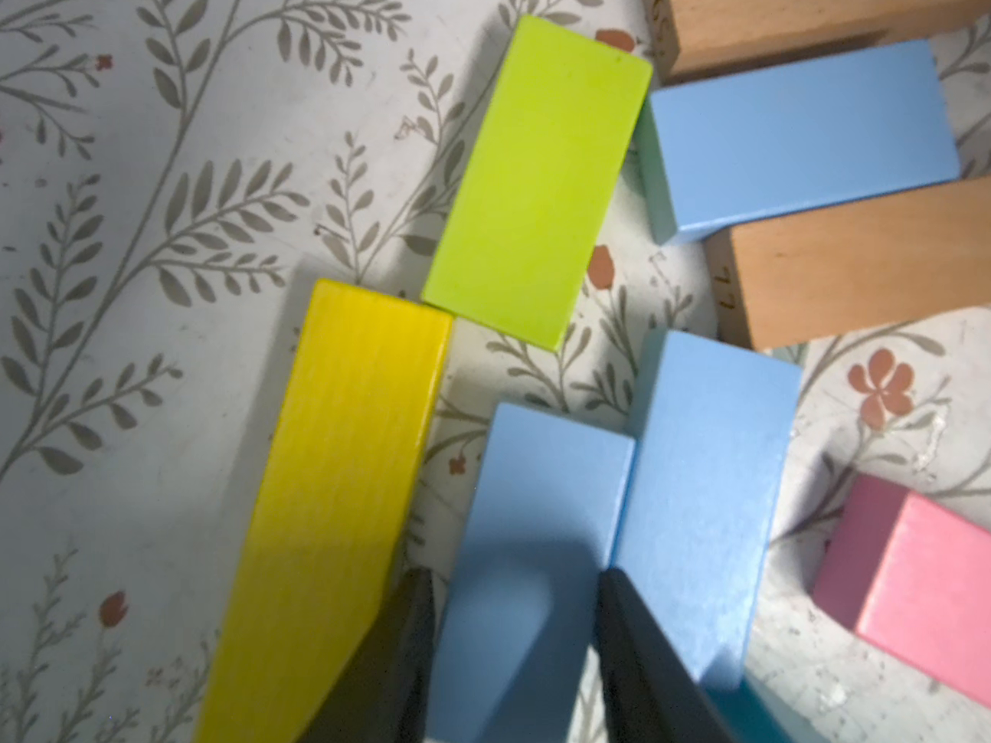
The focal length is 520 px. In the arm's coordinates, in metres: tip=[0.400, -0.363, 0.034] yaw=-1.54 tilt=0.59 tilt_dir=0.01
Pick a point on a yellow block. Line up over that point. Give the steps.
Yellow block: pixel (345, 465)
Spot straight below the gripper: (510, 582)
Error right in the picture ≈ -0.032 m
Error up in the picture ≈ 0.021 m
Picture right, in the arm's axes = (cos(yaw), sin(yaw)) = (cos(-1.54), sin(-1.54)) = (0.031, -1.000)
Picture up, in the arm's axes = (-sin(yaw), cos(yaw)) = (1.000, 0.031)
Move = error right · picture right + error up · picture up = -0.032 · (0.031, -1.000) + 0.021 · (1.000, 0.031) = (0.020, 0.033) m
Target = tip + move = (0.400, -0.363) + (0.020, 0.033) = (0.420, -0.330) m
Distance to move = √(0.020² + 0.033²) = 0.039 m
Lined up before the move (within 0.02 m)? 0.039 ≥ 0.02, so no
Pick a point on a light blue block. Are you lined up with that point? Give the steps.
Light blue block: pixel (533, 502)
Spot straight below the gripper: (510, 582)
Error right in the picture ≈ 0.004 m
Error up in the picture ≈ 0.014 m
Picture right, in the arm's axes = (cos(yaw), sin(yaw)) = (cos(-1.54), sin(-1.54)) = (0.031, -1.000)
Picture up, in the arm's axes = (-sin(yaw), cos(yaw)) = (1.000, 0.031)
Move = error right · picture right + error up · picture up = 0.004 · (0.031, -1.000) + 0.014 · (1.000, 0.031) = (0.014, -0.004) m
Target = tip + move = (0.400, -0.363) + (0.014, -0.004) = (0.414, -0.367) m
Distance to move = √(0.014² + (-0.004)²) = 0.015 m
Lined up (within 0.02 m)? 0.015 < 0.02, so yes
